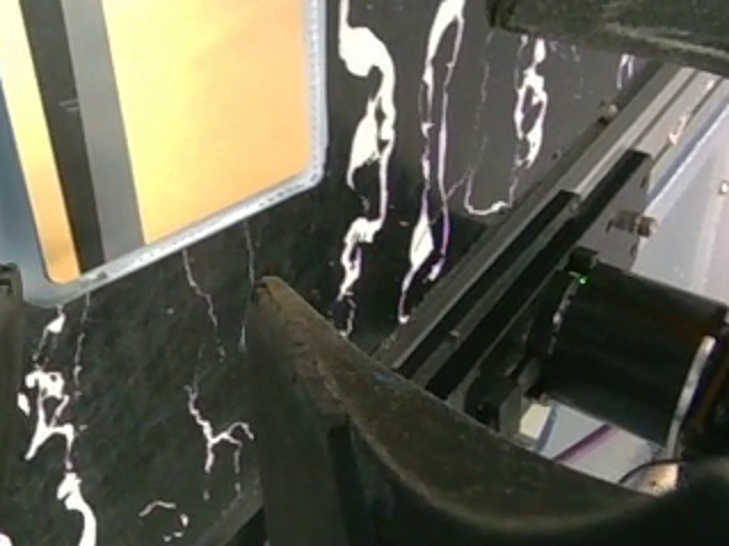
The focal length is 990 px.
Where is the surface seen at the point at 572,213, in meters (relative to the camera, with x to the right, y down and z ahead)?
(0.083, -0.026, 0.437)

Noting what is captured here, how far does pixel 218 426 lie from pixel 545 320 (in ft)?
0.669

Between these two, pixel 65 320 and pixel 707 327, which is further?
pixel 707 327

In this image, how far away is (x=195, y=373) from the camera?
0.233 m

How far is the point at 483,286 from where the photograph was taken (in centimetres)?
37.7

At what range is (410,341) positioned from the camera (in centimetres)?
33.7

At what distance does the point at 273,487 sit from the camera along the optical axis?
11.4 cm

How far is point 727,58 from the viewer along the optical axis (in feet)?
0.445

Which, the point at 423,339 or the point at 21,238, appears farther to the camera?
the point at 423,339

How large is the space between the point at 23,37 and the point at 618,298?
0.332 meters

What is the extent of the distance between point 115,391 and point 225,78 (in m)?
0.080

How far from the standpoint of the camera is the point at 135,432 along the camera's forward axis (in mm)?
219

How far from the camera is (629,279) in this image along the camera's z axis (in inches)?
17.08

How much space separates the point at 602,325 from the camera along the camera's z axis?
419 mm

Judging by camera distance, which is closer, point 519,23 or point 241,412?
point 519,23

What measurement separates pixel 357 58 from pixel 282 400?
0.510 feet

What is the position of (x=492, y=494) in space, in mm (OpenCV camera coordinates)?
(8, 15, 73)

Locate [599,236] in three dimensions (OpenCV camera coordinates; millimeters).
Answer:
(100, -17, 467)

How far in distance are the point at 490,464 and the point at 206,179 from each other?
0.315 ft

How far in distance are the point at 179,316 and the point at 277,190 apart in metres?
0.050

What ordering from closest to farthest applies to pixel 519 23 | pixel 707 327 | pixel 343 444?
1. pixel 343 444
2. pixel 519 23
3. pixel 707 327

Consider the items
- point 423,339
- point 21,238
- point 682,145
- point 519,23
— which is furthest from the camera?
point 682,145

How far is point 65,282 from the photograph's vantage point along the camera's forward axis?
0.510 feet
